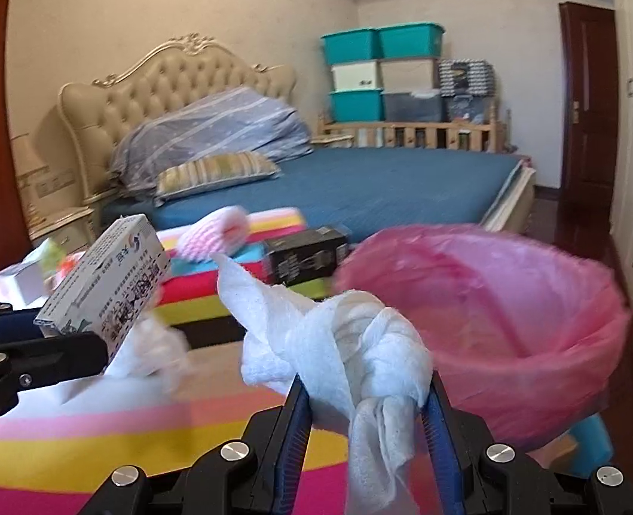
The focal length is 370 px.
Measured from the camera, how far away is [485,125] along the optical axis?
278.0 cm

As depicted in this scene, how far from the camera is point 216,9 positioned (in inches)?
93.03

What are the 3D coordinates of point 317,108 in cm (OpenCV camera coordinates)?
(-2.7, -149.0, 348.4)

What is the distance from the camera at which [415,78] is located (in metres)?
2.988

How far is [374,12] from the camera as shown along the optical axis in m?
3.716

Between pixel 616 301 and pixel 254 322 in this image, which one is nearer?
pixel 254 322

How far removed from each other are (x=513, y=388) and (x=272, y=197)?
1185 millimetres

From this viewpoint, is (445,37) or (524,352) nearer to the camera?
(524,352)

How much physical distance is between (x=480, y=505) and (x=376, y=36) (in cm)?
374.3

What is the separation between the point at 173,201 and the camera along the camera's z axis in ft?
4.885

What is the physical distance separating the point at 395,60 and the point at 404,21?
108.5 centimetres

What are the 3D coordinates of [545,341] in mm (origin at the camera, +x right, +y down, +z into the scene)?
(231, 83, 315)

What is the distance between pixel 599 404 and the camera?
0.172 meters

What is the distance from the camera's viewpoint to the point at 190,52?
2233 mm

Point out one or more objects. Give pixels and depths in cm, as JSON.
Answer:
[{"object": "knotted tissue", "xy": [357, 359], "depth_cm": 10.2}, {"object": "bin", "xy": [488, 317], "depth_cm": 37.3}]

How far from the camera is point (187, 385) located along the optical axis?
0.237 meters

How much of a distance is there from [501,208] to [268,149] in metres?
1.417
